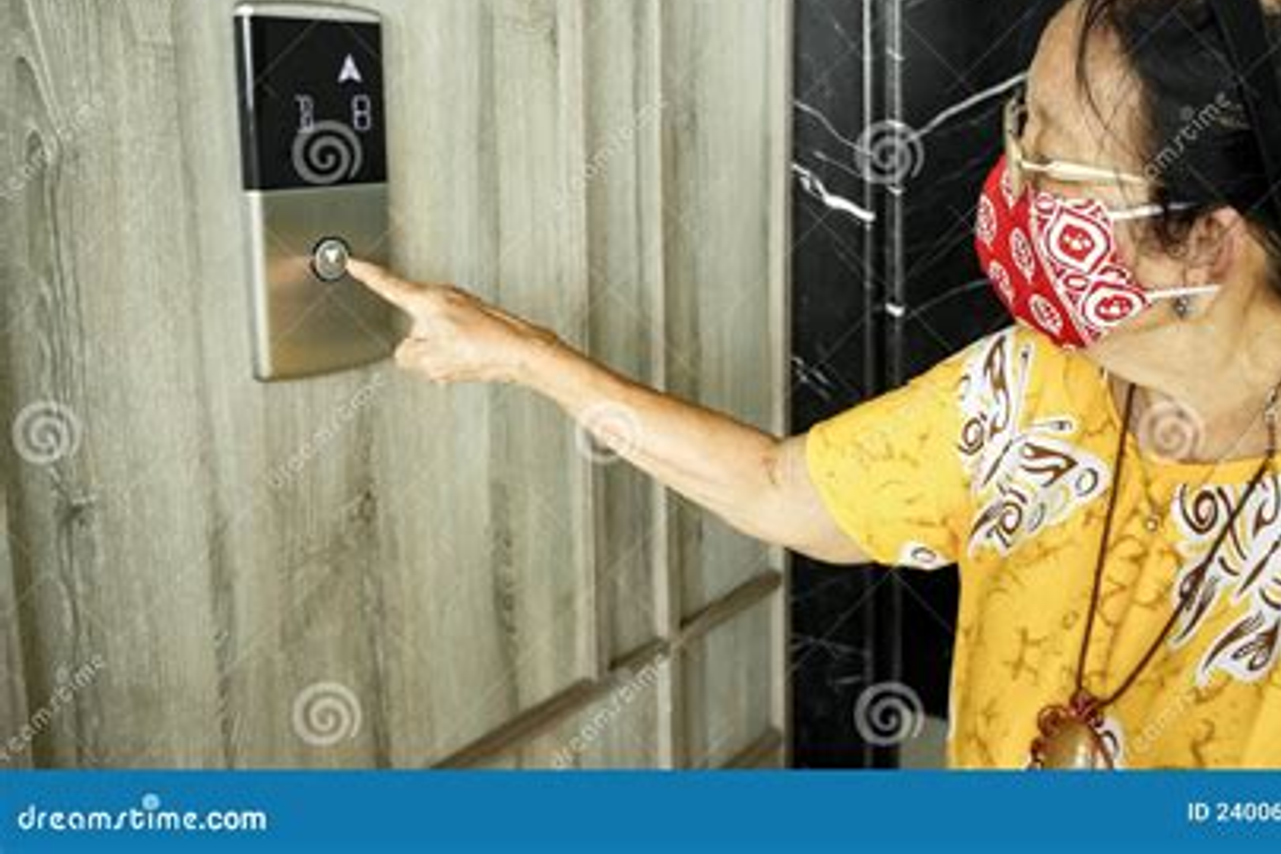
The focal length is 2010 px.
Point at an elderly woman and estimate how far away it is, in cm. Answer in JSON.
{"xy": [1140, 396], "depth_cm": 130.6}
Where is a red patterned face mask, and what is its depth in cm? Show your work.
Position in the image: (1061, 260)
Edges: (978, 204), (1140, 311)
Apparent size = sqrt((1140 - 978)^2 + (311 - 204)^2) = 194 px
Physical size ≈ 12.1 cm
Depth = focal length * physical size / apparent size = 2010 * 12.1 / 194 = 125.4 cm
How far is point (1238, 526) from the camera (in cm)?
123.1
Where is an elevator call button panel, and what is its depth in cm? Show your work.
Position in the image: (311, 185)
Edges: (305, 1), (317, 371)
Apparent size = sqrt((317 - 305)^2 + (371 - 1)^2) = 370 px
Physical size ≈ 22.5 cm
Depth = focal length * physical size / apparent size = 2010 * 22.5 / 370 = 122.2 cm
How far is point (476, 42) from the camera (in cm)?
133.0
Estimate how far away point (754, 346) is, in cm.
168.3
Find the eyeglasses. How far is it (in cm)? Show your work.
Position in the image: (1051, 166)
Edges: (1007, 137), (1152, 181)
Apparent size = sqrt((1152 - 1007)^2 + (181 - 137)^2) = 152 px
Physical size ≈ 9.4 cm
Depth = focal length * physical size / apparent size = 2010 * 9.4 / 152 = 124.3 cm
